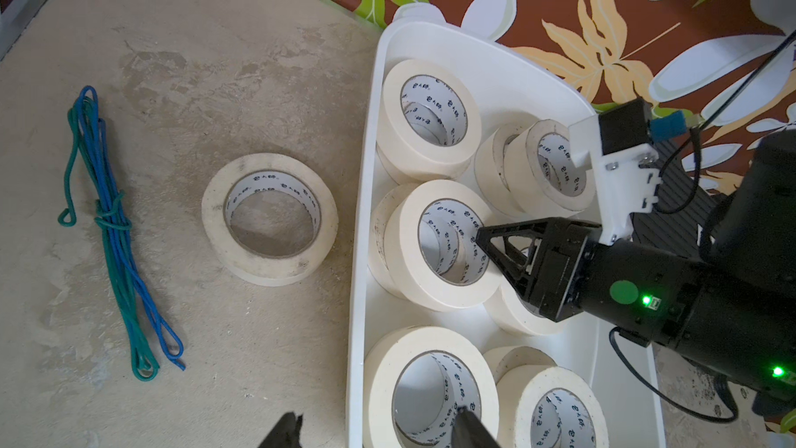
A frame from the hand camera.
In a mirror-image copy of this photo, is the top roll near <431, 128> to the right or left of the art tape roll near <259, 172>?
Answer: Left.
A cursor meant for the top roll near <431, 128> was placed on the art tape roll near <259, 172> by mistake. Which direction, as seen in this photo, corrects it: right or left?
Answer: Right.
